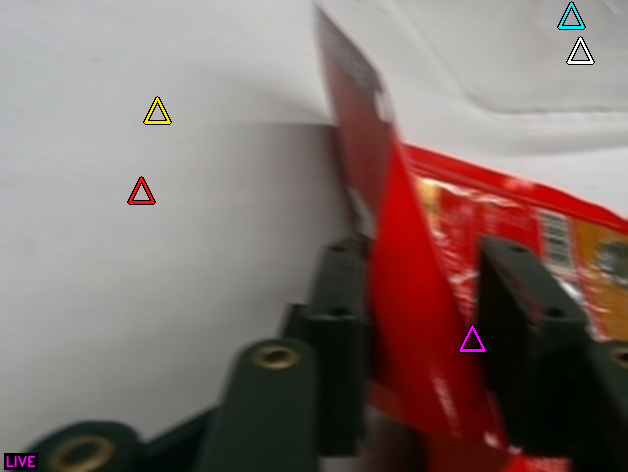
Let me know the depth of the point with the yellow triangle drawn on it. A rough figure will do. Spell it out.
nineteen centimetres
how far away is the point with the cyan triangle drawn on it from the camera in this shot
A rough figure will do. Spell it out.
twenty-six centimetres
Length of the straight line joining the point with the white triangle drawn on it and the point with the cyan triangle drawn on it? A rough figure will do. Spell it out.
four centimetres
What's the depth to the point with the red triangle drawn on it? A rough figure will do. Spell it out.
sixteen centimetres
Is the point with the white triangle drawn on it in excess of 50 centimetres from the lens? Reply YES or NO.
NO
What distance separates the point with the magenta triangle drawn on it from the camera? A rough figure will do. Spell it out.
nine centimetres
